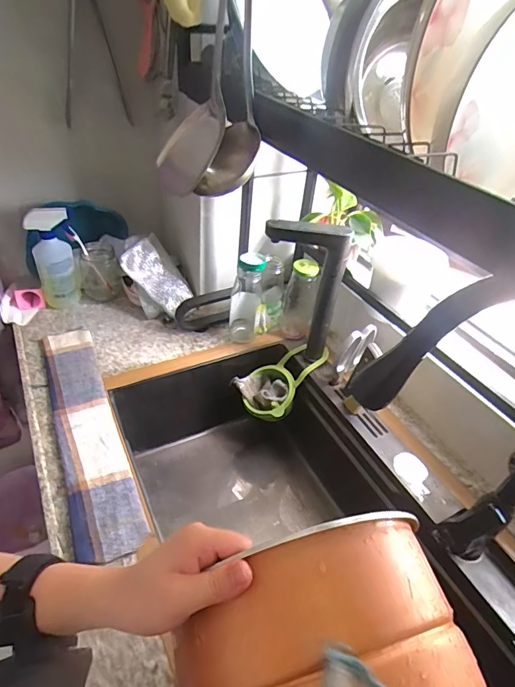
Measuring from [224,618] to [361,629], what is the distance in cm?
8.9

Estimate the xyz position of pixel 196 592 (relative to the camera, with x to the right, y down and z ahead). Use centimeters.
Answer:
(-4.0, 16.2, 27.0)

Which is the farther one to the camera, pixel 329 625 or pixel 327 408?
pixel 327 408

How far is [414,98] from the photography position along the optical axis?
13.61 inches

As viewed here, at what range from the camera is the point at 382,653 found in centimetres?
25.1

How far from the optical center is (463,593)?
0.60m

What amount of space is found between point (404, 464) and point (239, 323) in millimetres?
424

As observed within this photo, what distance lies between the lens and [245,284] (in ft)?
2.59

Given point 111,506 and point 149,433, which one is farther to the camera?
point 149,433

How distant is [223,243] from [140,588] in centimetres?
67.6

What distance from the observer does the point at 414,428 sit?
72.3 cm

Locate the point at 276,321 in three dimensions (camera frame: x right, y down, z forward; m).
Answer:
(0.040, -0.047, 0.879)

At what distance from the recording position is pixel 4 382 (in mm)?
917

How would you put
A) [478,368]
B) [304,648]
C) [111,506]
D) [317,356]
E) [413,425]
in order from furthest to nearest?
[317,356] → [413,425] → [478,368] → [111,506] → [304,648]

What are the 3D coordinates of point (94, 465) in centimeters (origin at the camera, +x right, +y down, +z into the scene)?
(-24.0, 18.0, 61.0)

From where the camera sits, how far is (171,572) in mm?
278

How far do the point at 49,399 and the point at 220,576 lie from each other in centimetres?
53.6

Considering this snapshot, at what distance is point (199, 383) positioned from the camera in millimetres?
844

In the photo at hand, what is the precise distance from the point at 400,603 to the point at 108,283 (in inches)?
33.27

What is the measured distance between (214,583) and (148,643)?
0.26m

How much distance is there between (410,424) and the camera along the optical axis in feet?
2.39

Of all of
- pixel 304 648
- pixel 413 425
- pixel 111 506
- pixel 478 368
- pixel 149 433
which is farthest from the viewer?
pixel 149 433
